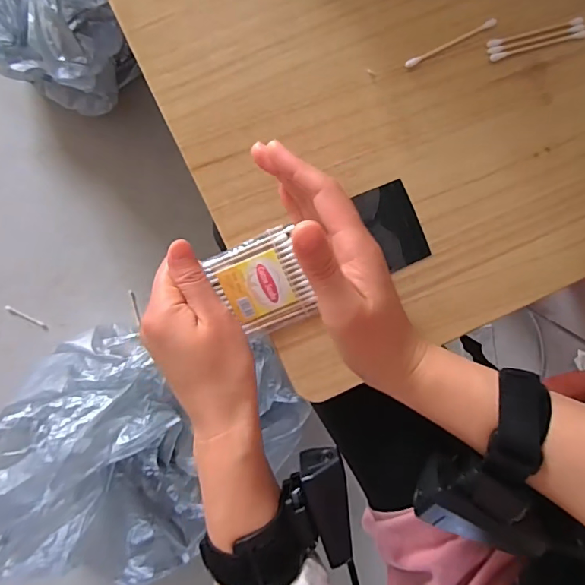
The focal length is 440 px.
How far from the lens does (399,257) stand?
1.013 feet

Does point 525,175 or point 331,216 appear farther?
point 525,175

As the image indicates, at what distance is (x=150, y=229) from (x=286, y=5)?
0.621m

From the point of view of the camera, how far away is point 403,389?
262 mm

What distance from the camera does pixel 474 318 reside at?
31.6 centimetres

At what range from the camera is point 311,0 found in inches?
10.58

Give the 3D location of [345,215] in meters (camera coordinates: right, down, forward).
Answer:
(0.031, -0.045, 0.242)

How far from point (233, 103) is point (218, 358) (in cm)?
16.7

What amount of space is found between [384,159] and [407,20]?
9.6cm

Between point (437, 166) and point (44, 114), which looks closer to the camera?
point (437, 166)

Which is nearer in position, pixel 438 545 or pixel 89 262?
pixel 438 545

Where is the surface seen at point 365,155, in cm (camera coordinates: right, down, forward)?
(5.2, -9.7, 29.3)

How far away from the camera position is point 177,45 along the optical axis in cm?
27.9

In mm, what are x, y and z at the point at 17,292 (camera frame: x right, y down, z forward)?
(-484, -13, 864)

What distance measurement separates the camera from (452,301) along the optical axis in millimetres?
314

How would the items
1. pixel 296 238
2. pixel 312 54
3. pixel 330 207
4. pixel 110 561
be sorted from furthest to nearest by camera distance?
pixel 110 561, pixel 312 54, pixel 330 207, pixel 296 238

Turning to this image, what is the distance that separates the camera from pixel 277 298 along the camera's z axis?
31.2 centimetres

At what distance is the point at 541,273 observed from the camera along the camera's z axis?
0.998 ft

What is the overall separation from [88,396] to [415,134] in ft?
1.908

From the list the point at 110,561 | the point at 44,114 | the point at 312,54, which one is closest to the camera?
the point at 312,54

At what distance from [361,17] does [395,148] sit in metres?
0.091

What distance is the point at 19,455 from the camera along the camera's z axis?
65.6 cm

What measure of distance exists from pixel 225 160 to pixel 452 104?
0.534ft
